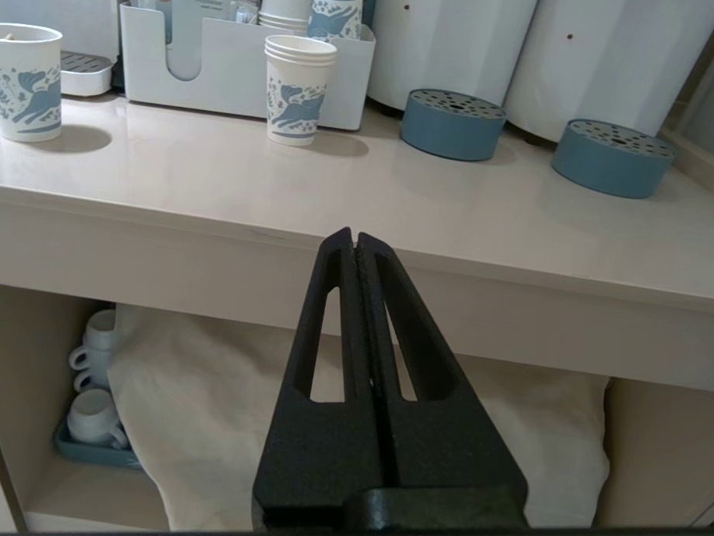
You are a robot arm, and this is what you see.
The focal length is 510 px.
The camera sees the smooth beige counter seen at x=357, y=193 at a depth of 47 cm.
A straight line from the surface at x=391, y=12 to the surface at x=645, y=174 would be 35 cm long.
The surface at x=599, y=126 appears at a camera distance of 65 cm.
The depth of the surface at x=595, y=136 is 61 cm.
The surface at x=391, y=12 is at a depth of 64 cm.
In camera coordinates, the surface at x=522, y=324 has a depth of 45 cm.
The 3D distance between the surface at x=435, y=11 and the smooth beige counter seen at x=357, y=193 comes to 29 cm.
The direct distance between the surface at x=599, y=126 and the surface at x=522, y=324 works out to 34 cm.
